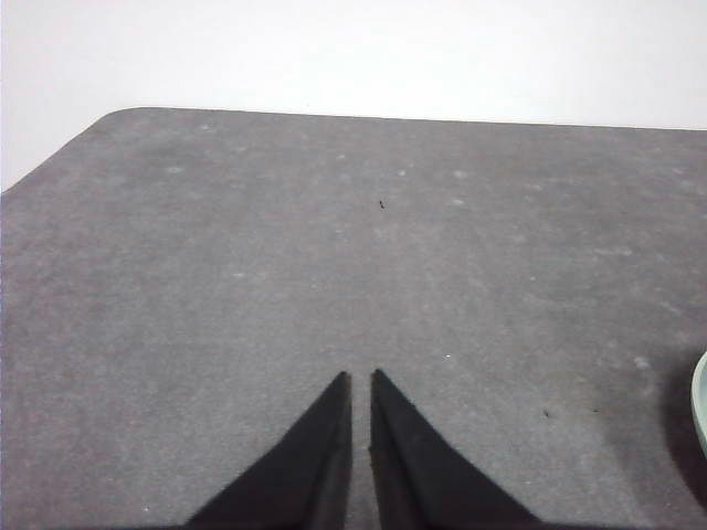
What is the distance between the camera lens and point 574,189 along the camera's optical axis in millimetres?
534

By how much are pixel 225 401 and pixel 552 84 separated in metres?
0.632

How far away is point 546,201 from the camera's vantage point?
0.503 metres

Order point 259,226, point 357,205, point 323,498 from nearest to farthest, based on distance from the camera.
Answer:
point 323,498 < point 259,226 < point 357,205

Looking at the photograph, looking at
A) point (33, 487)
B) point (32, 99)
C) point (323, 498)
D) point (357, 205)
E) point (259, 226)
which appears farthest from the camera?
point (32, 99)

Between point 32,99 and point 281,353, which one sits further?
point 32,99

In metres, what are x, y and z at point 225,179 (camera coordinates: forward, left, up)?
(0.503, 0.136, 0.087)

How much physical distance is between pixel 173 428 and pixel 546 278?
10.99 inches

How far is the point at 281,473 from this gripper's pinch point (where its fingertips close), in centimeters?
4.6

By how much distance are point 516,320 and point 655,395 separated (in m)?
0.090

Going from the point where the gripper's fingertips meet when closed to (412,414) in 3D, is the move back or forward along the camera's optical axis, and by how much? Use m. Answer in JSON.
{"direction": "back", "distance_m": 0.025}

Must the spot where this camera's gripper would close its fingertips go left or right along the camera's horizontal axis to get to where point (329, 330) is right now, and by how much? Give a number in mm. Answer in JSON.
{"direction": "left", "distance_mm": 21}

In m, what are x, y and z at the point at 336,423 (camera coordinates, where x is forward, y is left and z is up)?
(0.095, 0.005, -0.030)

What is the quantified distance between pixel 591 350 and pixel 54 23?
69.2 centimetres

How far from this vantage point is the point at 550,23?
2.134 feet

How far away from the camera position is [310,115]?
0.696m

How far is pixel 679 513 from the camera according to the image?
227mm

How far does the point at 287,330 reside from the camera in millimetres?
317

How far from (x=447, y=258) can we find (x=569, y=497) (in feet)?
0.674

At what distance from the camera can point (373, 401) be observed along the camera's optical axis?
0.343 feet

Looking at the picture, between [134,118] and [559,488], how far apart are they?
629 mm

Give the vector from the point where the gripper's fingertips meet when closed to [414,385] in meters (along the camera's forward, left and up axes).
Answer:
(0.161, -0.029, -0.039)

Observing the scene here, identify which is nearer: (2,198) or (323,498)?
(323,498)

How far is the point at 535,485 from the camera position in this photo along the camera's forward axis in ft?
0.773

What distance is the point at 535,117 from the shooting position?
2.361 ft

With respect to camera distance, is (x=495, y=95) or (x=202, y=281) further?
(x=495, y=95)

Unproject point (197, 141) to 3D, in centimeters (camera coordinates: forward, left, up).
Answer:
(58.7, 19.2, 14.5)
